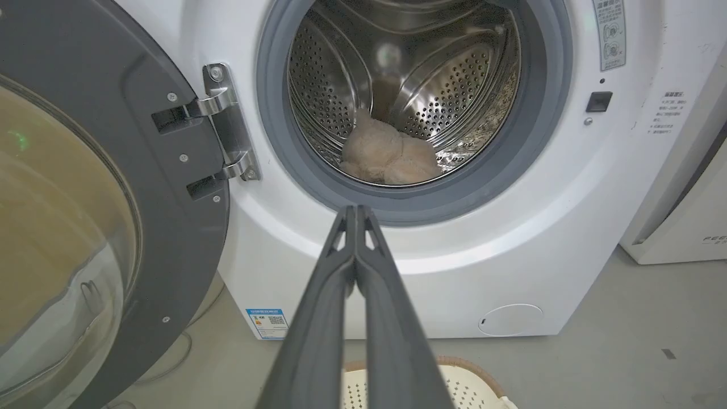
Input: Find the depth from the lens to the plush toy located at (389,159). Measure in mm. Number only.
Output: 557
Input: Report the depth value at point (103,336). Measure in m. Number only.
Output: 0.207
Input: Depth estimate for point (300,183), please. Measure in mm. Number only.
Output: 370
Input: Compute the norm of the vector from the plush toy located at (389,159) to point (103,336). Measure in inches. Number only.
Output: 18.5
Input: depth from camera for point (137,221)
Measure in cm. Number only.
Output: 25.7
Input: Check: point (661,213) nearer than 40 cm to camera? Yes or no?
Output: No
